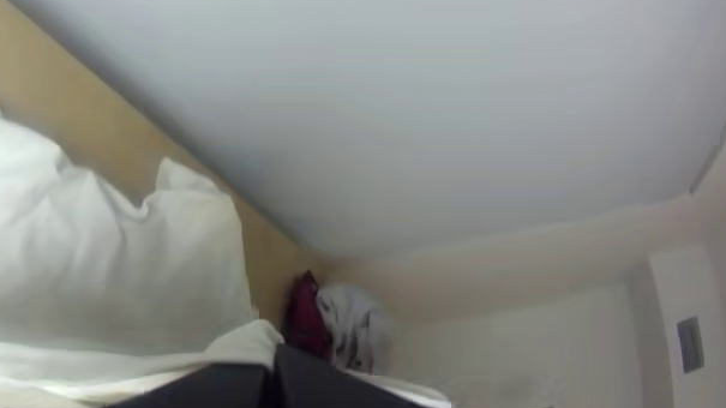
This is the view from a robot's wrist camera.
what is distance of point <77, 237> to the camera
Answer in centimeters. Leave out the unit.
32.3
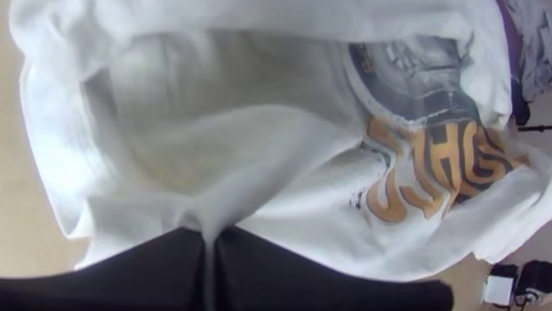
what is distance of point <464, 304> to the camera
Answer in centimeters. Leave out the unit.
49.1
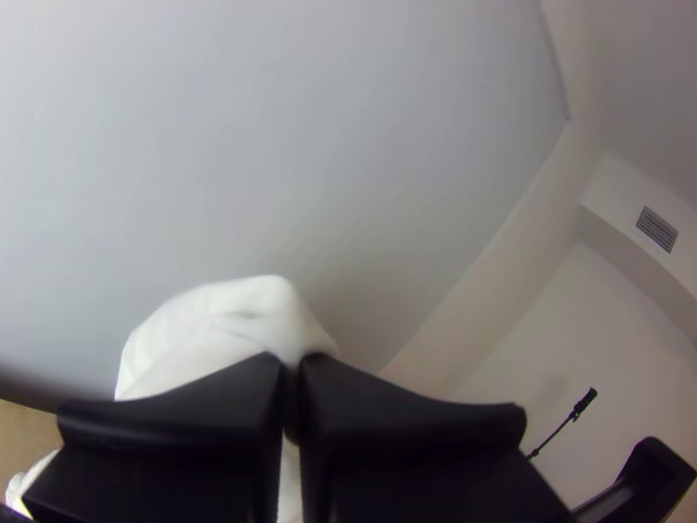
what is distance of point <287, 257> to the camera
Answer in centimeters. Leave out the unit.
54.6
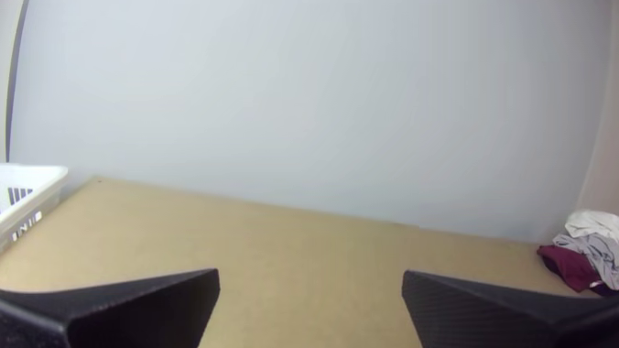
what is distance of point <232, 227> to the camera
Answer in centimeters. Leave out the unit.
42.9
